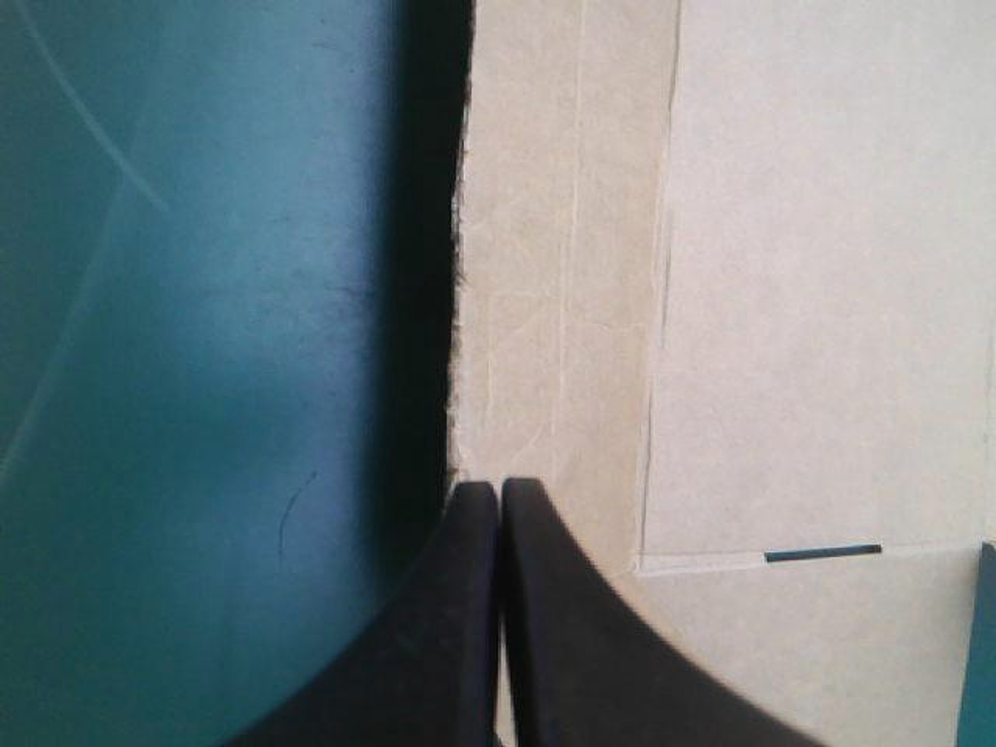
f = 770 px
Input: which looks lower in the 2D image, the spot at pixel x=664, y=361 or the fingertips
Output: the fingertips
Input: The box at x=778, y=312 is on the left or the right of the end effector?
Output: right
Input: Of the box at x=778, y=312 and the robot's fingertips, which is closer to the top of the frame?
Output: the box at x=778, y=312
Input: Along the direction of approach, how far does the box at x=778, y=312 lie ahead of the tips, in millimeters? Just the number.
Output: 163
